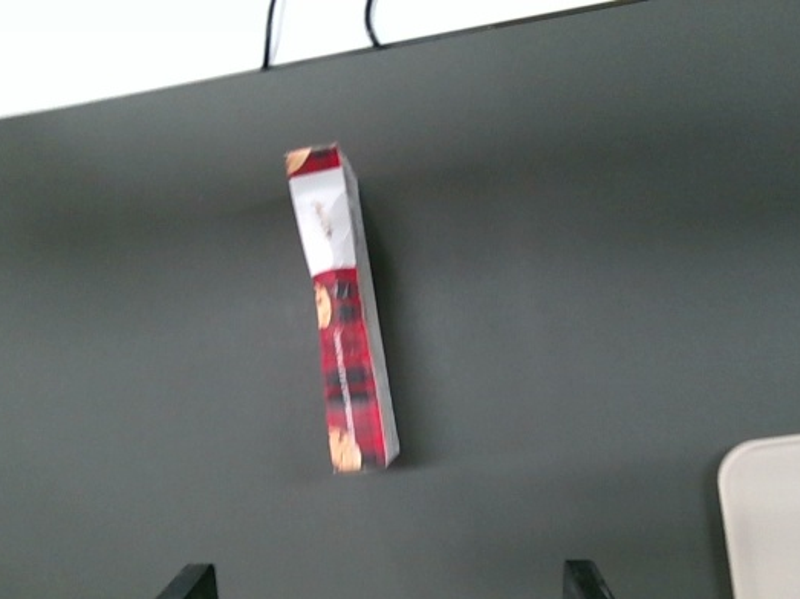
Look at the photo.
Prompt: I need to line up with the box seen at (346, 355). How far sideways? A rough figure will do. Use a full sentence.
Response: I need to move sideways to line up with the box seen at (346, 355), and the move is 2 in left.

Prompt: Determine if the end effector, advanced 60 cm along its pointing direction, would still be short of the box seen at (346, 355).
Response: no

